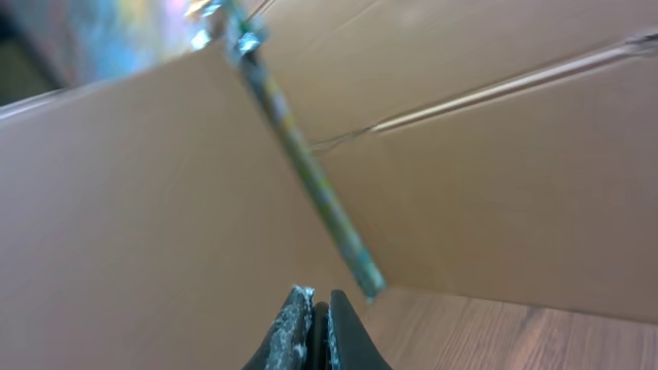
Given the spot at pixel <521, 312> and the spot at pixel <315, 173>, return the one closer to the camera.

the spot at pixel <521, 312>

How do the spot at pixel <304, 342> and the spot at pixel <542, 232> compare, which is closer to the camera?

the spot at pixel <304, 342>

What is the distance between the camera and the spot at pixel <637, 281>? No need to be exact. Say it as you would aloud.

fifty centimetres

